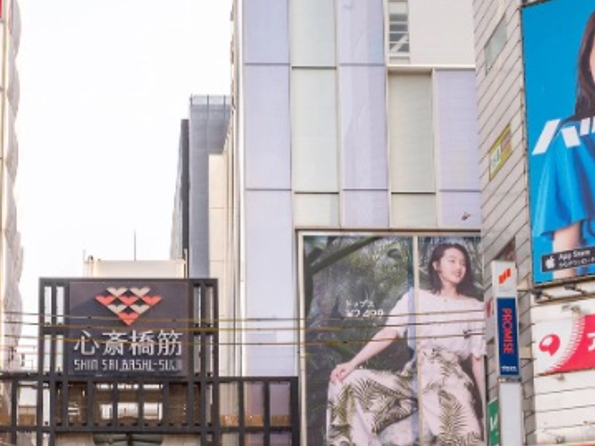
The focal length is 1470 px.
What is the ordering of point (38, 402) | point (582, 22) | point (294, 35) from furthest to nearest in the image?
1. point (294, 35)
2. point (38, 402)
3. point (582, 22)

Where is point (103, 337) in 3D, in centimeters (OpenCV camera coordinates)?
(-756, 445, 5713)

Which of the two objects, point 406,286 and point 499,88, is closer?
point 499,88

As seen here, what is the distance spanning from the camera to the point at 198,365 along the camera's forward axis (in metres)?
59.2

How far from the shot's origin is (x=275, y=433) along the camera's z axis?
58703 millimetres

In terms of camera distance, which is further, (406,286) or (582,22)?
(406,286)

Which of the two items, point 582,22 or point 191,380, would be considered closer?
point 582,22

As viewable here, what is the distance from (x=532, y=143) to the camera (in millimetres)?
45266

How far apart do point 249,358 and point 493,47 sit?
61.2 ft

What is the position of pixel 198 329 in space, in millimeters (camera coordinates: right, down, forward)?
(-3911, 4179, 57987)

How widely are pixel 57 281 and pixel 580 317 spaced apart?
75.7 ft

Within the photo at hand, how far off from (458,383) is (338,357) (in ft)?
16.2

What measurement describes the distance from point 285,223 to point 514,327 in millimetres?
19496

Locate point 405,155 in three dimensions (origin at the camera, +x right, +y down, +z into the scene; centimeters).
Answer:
(473, -298, 6633)

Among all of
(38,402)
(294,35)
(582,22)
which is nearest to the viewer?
(582,22)

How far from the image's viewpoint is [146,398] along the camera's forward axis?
2274 inches

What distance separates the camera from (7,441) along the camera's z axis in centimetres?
5466

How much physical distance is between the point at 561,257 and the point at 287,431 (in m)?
18.2

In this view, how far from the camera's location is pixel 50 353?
57.0m

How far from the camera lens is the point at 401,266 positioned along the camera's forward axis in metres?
62.5

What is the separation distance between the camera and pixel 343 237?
63402mm

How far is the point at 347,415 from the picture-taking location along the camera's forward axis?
60017mm

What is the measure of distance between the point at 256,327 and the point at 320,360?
3549 millimetres
